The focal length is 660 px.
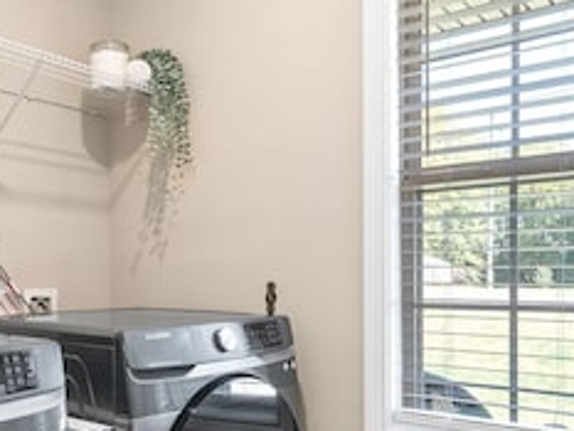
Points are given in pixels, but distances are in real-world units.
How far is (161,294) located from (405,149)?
1015 millimetres

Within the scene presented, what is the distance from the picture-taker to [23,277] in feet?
7.23

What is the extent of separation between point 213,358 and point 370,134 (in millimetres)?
799

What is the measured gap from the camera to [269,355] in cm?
189

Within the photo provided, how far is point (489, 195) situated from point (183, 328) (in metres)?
0.90

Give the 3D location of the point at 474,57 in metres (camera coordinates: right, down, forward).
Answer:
(0.49, -0.42, 1.95)

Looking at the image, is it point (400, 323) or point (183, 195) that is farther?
point (183, 195)

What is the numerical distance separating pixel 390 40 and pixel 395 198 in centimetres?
45

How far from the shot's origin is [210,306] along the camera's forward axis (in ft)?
7.52

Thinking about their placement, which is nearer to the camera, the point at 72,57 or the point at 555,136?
the point at 555,136

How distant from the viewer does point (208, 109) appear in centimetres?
234

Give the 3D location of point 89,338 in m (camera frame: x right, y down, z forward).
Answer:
(-0.48, 0.30, 1.52)

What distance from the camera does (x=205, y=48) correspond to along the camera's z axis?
2.37 meters

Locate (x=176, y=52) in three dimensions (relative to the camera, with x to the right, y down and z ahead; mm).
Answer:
(-423, -585, 2450)

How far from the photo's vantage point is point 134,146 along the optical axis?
2530 millimetres

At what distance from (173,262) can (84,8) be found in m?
1.05

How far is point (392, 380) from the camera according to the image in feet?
6.32

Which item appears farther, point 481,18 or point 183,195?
point 183,195

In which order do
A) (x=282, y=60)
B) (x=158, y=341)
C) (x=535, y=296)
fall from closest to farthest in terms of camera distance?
(x=158, y=341), (x=535, y=296), (x=282, y=60)

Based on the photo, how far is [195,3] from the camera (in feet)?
7.94

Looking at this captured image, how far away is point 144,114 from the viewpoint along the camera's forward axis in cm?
251

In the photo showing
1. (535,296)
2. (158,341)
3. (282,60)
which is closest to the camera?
(158,341)

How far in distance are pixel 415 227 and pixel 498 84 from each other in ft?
1.42
